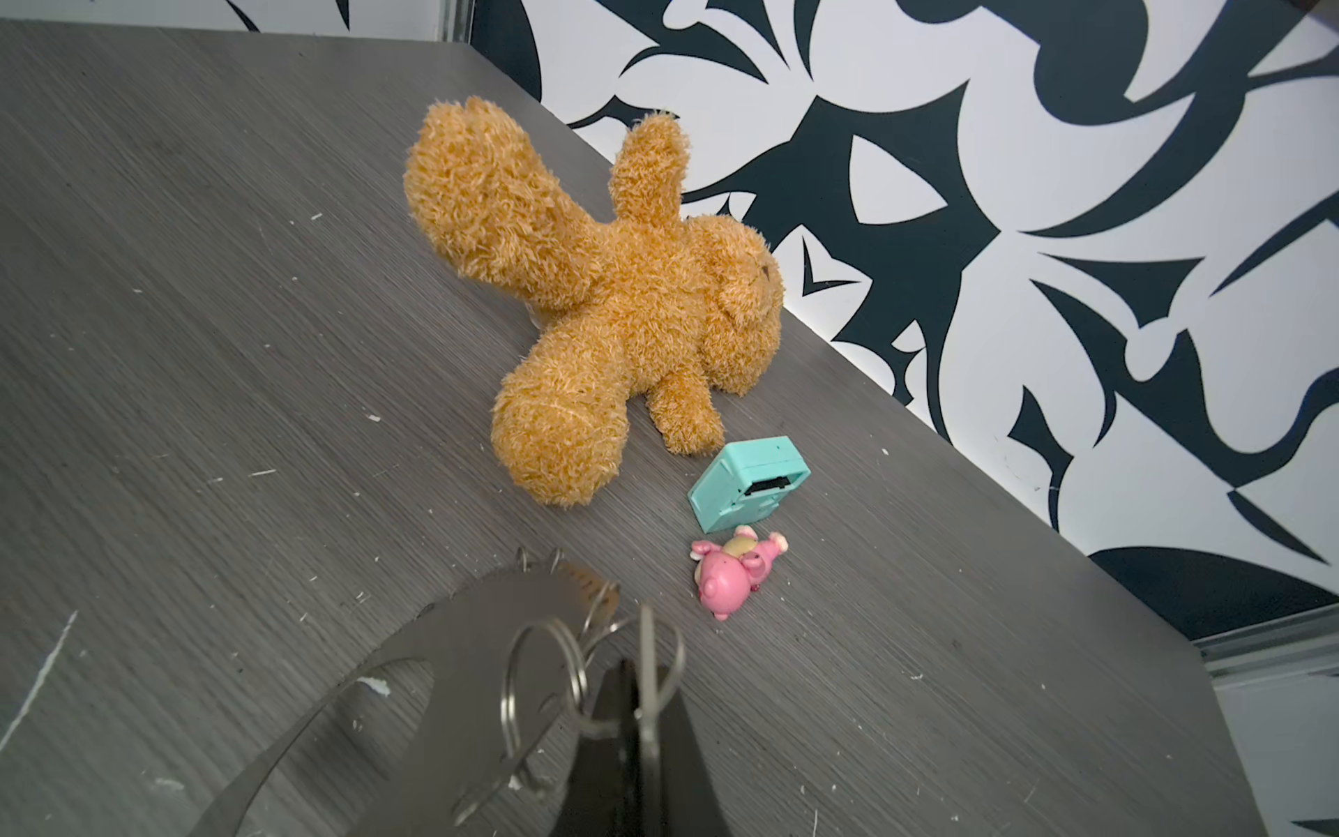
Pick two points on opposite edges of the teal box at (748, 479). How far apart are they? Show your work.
Real size ≈ 7.9 cm
Edges: (691, 504), (801, 457)
Size in the image = √((801 - 691)² + (504 - 457)²) = 120 px
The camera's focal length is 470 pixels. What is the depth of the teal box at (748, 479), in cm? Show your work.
Depth = focal length × real size / size in the image = 470 × 7.9 / 120 = 30.9 cm
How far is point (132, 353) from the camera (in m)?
0.24
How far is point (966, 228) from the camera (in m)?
0.49
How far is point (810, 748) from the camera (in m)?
0.27
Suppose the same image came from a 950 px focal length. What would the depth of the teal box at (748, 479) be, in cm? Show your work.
Depth = focal length × real size / size in the image = 950 × 7.9 / 120 = 62.5 cm
